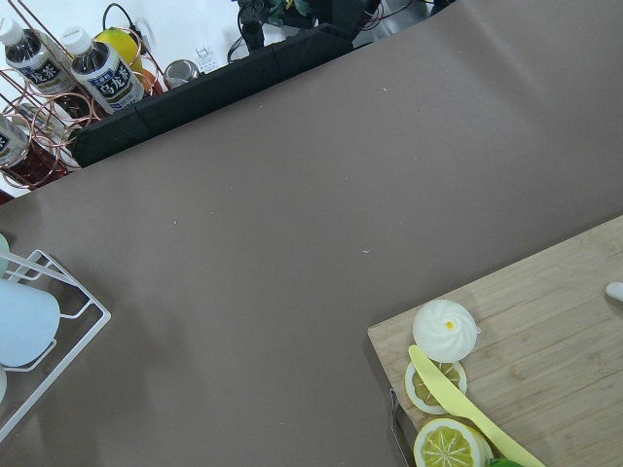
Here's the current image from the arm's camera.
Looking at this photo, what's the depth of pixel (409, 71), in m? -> 0.58 meters.
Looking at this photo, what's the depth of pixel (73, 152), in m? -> 0.61 meters.
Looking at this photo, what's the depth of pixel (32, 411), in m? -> 0.49 meters.
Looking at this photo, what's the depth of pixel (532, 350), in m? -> 0.44 meters.
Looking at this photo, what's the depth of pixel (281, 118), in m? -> 0.58 meters.
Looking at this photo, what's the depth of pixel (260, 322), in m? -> 0.49 meters.
